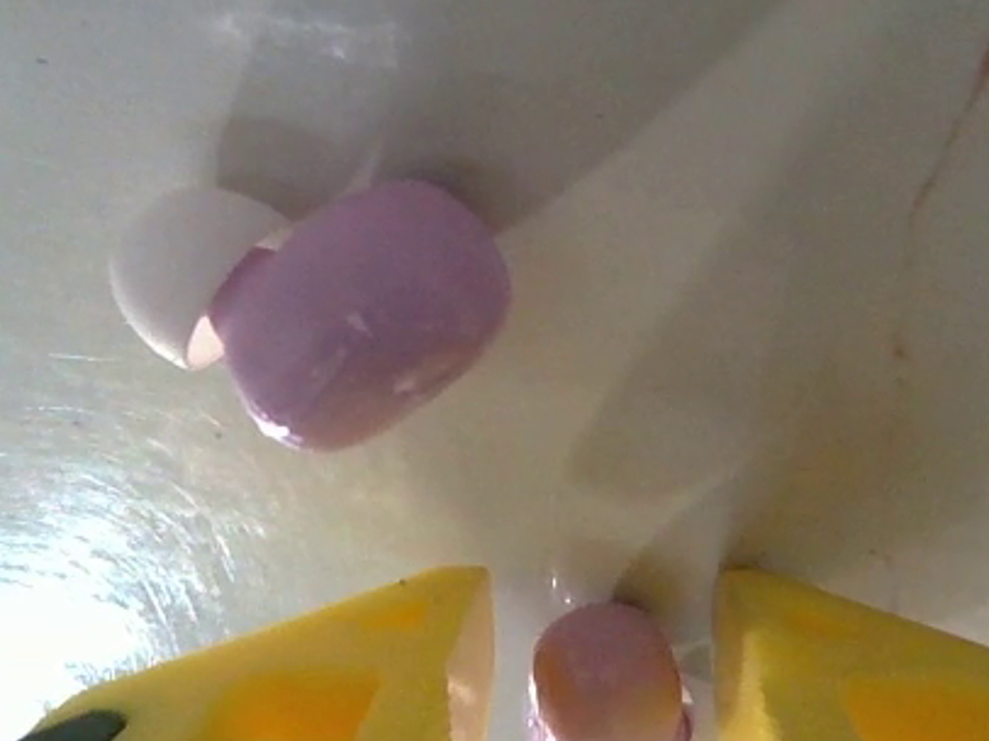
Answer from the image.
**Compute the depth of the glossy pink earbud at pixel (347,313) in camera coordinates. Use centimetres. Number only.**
5.9

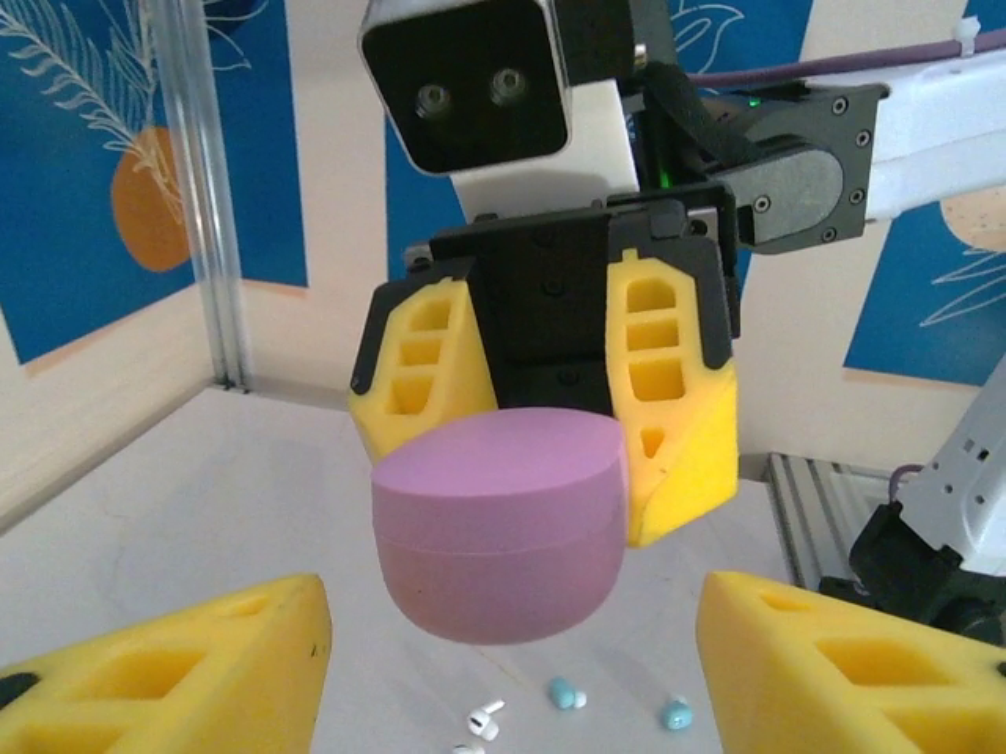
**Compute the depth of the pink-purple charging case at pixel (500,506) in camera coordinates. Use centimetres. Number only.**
8.6

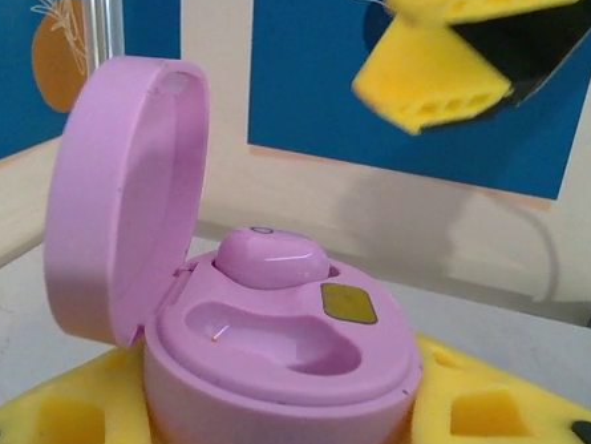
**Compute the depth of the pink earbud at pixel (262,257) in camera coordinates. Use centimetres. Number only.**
8.9

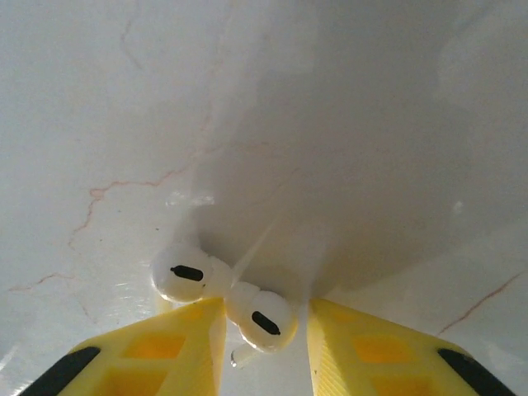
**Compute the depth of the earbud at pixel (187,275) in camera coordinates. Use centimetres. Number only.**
8.3

